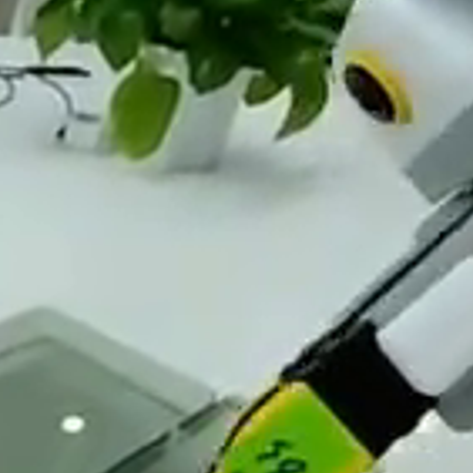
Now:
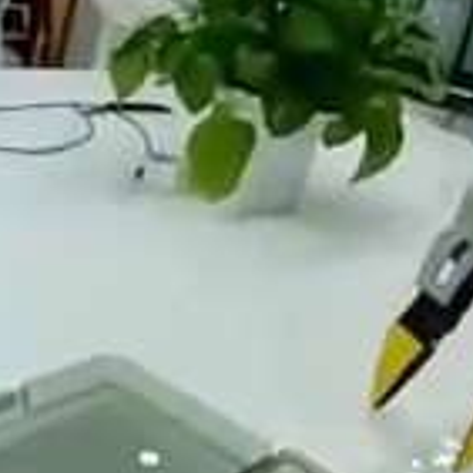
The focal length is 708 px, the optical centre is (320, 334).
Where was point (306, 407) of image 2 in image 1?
[246, 354]
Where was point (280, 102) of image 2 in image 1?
[205, 58]
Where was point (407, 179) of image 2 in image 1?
[332, 134]
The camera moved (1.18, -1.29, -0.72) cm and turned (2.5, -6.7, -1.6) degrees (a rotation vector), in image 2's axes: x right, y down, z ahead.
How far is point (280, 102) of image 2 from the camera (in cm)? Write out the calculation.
Same point in image 1: (205, 58)
Lens distortion: too large to triangulate
Depth ≈ 67.8 cm
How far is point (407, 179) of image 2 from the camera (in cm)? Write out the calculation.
Same point in image 1: (332, 134)
Lens distortion: too large to triangulate
Depth ≈ 114.8 cm
